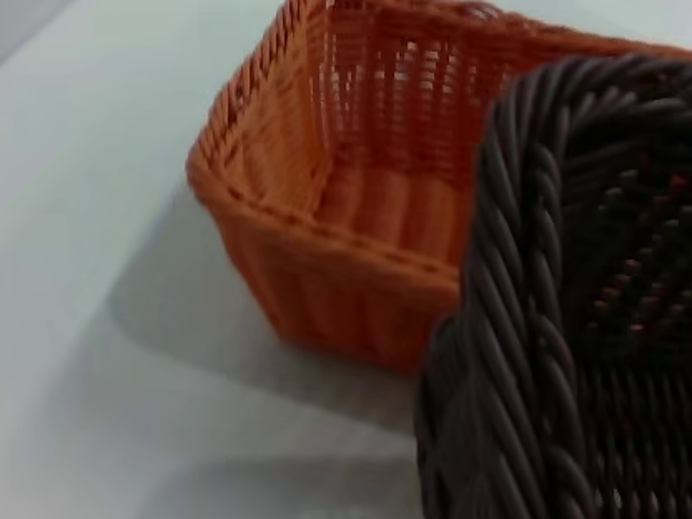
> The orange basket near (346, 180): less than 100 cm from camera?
yes
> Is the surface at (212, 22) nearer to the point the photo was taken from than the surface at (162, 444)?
no
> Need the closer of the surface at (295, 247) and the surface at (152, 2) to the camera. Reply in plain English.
Depth-wise, of the surface at (295, 247) and the surface at (152, 2), the nearer is the surface at (295, 247).
